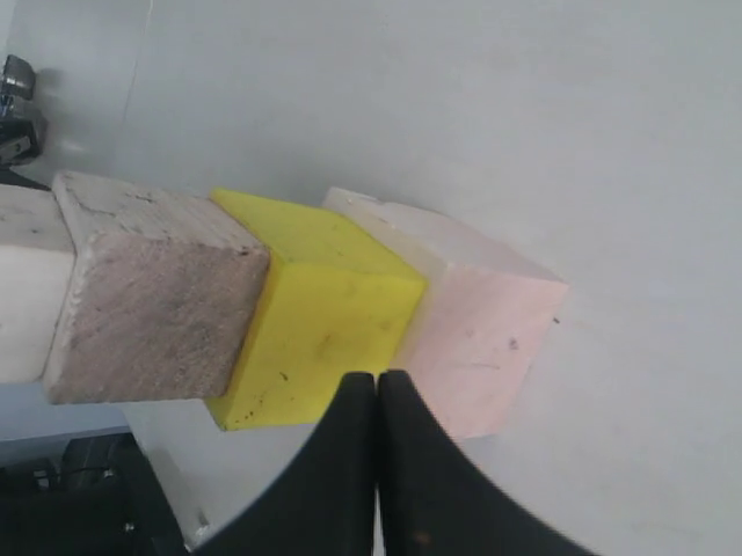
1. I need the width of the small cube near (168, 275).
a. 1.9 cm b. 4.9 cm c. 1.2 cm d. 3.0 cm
b.
